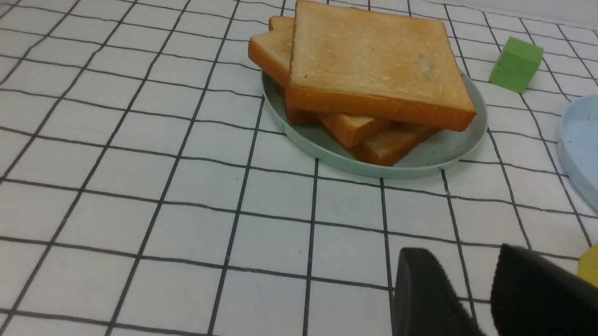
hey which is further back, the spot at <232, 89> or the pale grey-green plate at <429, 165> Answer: the spot at <232, 89>
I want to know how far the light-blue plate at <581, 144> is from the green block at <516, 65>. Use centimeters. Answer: ~9.1 cm
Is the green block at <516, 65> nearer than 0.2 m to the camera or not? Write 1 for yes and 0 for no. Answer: 0
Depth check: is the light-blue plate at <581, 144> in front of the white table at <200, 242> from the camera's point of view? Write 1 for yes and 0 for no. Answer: 0
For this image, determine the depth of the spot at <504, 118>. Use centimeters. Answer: ~37.7 cm
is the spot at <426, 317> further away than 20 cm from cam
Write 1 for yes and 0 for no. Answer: 0
